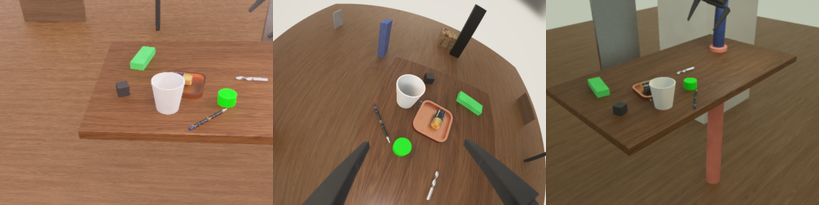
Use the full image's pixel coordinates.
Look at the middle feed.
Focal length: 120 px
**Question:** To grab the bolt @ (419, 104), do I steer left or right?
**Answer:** Right

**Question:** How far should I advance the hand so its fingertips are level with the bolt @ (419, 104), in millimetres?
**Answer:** 307 mm

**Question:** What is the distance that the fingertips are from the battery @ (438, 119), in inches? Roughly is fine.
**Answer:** 11 in

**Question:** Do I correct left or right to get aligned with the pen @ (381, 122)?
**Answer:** Left

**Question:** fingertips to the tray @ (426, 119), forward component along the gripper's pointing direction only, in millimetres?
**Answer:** 275 mm

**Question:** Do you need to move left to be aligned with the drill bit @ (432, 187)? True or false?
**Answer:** False

